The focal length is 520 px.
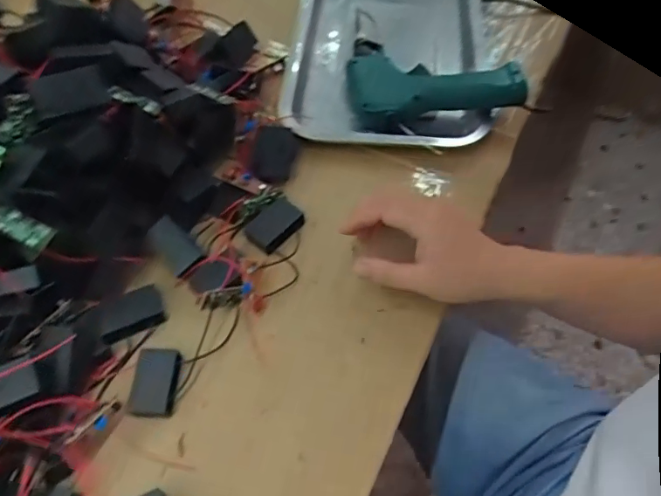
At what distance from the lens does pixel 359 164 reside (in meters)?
0.50

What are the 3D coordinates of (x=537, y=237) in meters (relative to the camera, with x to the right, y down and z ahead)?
(0.579, -0.031, 1.449)

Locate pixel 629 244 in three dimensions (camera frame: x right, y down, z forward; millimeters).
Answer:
(842, -11, 1461)

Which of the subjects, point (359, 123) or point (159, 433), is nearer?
point (159, 433)

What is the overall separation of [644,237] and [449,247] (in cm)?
135.4

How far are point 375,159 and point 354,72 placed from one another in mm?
110

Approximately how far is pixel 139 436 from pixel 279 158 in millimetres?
272

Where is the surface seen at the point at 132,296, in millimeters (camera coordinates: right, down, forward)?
(-159, 39, 416)

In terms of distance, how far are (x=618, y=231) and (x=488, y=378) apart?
1102mm

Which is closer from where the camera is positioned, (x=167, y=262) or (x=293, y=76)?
(x=167, y=262)

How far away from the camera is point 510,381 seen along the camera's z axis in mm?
572

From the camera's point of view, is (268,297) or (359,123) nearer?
(268,297)

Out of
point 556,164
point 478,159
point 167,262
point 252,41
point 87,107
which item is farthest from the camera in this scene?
point 556,164

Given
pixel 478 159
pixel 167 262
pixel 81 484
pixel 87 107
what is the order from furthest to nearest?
1. pixel 478 159
2. pixel 167 262
3. pixel 87 107
4. pixel 81 484

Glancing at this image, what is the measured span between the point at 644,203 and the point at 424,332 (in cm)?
135.0

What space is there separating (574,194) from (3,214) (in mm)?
1484

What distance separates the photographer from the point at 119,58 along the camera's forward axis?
17.86 inches

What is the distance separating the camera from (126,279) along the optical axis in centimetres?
42.1

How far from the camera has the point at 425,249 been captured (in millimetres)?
375

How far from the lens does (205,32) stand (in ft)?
1.93

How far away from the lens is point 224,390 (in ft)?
1.29

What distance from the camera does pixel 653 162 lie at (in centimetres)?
154.2

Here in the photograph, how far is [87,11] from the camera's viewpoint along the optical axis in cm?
44.4
